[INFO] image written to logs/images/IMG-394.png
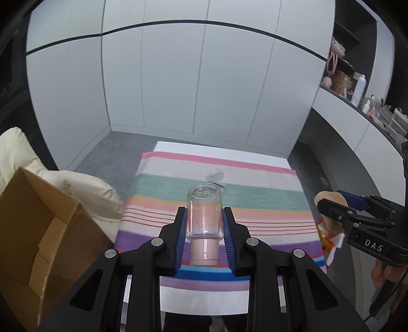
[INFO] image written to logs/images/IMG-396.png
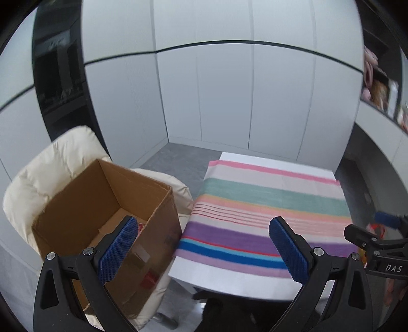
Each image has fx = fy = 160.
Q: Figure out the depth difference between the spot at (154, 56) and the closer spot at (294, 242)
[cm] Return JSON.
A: {"result_cm": 106}
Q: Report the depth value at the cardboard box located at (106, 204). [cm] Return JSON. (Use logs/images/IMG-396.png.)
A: {"result_cm": 45}
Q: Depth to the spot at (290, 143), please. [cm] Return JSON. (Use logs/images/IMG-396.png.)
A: {"result_cm": 117}
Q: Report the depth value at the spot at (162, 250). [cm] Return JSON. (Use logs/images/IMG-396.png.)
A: {"result_cm": 32}
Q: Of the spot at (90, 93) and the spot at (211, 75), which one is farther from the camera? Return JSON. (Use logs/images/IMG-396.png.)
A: {"result": "spot at (211, 75)"}
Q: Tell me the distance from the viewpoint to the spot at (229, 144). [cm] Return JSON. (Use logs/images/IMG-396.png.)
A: {"result_cm": 145}
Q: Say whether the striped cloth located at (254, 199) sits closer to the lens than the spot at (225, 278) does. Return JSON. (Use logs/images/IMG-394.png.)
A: {"result": false}
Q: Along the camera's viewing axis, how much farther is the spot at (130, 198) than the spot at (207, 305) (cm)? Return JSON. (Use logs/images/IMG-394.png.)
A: {"result_cm": 17}
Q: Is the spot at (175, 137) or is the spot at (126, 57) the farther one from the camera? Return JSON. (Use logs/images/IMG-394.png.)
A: {"result": "spot at (175, 137)"}
